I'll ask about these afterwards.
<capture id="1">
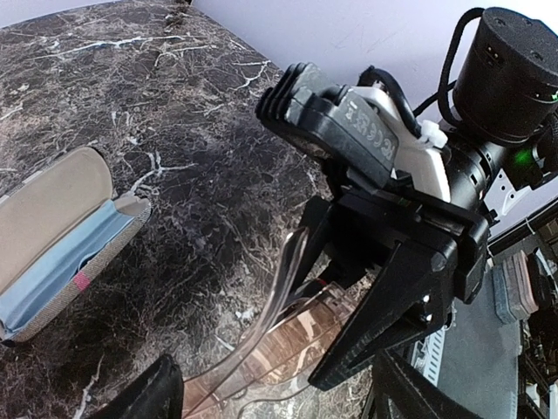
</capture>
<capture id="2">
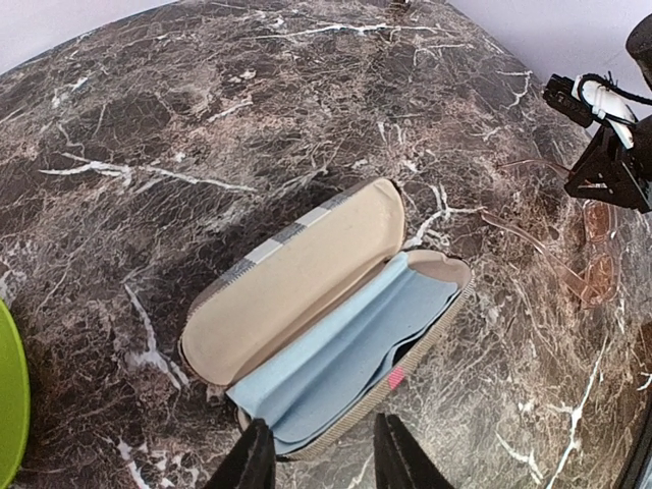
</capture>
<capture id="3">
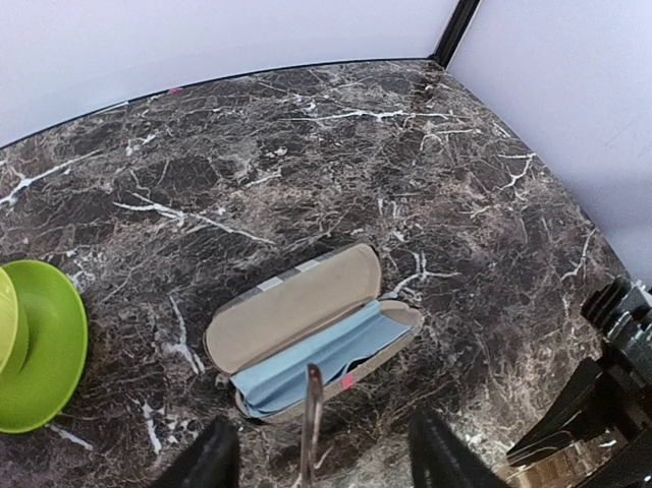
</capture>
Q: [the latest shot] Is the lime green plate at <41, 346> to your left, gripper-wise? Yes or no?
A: yes
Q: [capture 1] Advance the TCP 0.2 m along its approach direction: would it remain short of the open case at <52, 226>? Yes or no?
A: no
